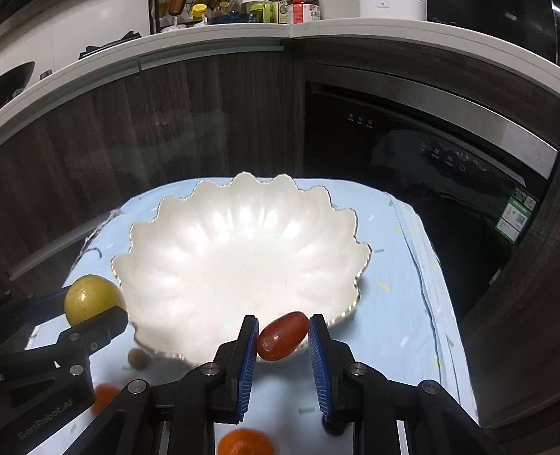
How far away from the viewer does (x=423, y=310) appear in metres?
0.242

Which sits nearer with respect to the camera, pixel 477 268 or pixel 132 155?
pixel 477 268

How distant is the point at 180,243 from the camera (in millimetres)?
331

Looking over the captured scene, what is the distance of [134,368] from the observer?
0.652 ft

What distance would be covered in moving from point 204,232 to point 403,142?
0.392 meters

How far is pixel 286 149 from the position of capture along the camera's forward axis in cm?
73.6

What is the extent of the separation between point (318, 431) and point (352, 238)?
7.86 inches

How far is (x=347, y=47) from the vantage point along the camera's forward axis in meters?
0.420

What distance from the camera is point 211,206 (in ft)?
1.182

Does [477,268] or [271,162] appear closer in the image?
[477,268]

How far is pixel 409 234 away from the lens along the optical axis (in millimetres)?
338

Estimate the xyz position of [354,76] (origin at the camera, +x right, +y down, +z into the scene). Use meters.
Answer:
(0.156, -0.327, 0.442)

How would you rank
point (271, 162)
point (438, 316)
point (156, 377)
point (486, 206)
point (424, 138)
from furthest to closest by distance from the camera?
1. point (271, 162)
2. point (424, 138)
3. point (486, 206)
4. point (438, 316)
5. point (156, 377)

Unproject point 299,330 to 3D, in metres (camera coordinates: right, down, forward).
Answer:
(0.009, 0.047, 0.106)

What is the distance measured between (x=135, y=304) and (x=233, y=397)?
0.721 ft

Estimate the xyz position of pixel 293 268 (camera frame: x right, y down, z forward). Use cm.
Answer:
(1.6, 5.0, 30.3)

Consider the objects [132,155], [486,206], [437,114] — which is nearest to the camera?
[486,206]

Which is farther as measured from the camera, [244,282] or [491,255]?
[491,255]

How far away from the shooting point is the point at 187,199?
0.349m

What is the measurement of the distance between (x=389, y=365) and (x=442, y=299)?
0.382 ft

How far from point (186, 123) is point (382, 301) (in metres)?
0.558

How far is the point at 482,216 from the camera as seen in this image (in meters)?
0.313

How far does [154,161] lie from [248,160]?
26.5cm
